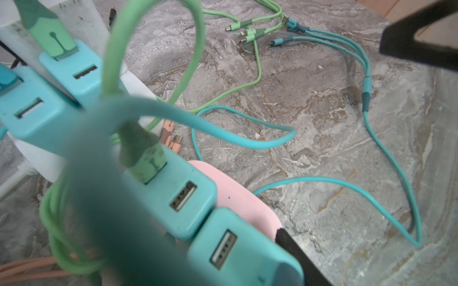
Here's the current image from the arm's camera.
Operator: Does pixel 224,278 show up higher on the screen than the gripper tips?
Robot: no
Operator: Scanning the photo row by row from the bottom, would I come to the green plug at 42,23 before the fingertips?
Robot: no
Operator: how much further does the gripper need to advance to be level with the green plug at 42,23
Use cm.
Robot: 3.8 cm
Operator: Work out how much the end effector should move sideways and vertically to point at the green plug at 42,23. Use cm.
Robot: left: 9.1 cm and up: 10.3 cm
